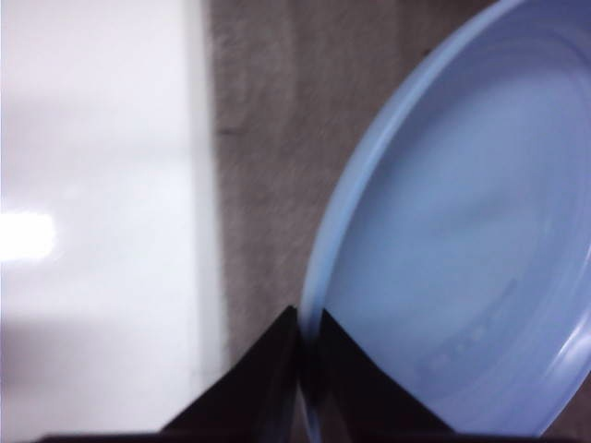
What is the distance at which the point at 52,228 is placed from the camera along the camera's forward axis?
20.5 cm

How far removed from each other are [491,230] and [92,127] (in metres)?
0.200

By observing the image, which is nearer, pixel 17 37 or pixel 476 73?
pixel 476 73

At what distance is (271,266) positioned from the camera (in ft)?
0.765

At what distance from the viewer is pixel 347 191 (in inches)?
3.93

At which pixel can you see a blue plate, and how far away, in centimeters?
(462, 240), 16.5 centimeters

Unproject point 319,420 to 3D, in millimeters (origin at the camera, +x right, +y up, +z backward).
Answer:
(4, -50, -105)

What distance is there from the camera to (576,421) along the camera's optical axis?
27.9 centimetres

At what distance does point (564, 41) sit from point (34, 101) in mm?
238

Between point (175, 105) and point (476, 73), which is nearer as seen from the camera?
point (476, 73)

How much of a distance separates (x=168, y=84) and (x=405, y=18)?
0.172 m

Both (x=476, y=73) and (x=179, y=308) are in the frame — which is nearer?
(x=476, y=73)

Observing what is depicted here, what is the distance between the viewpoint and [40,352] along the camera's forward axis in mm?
192

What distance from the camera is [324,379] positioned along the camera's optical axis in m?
0.090

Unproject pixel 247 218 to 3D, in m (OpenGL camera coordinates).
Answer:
(-0.032, 0.001, -0.235)

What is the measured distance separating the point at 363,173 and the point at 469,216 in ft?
0.272

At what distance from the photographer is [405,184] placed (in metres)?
0.144

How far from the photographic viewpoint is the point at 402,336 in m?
0.163
